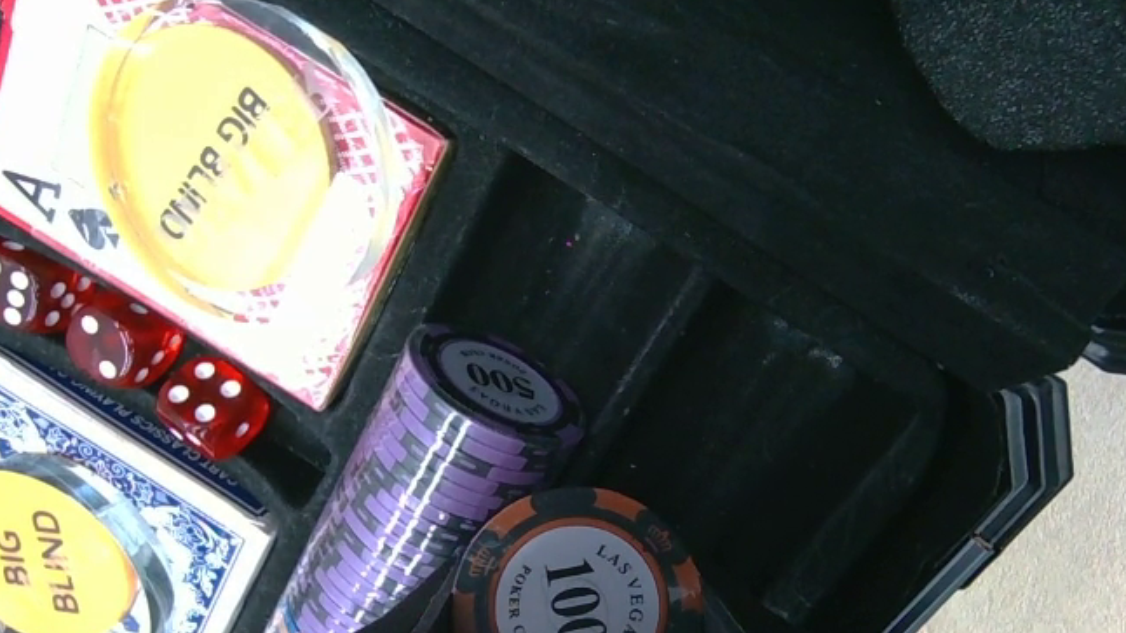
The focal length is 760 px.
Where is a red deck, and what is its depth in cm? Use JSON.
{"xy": [20, 98], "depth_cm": 15.0}
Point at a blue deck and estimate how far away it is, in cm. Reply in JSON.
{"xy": [4, 414], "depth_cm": 18.1}
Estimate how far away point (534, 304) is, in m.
0.166
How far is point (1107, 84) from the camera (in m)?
0.093
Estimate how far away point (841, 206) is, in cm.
9.7
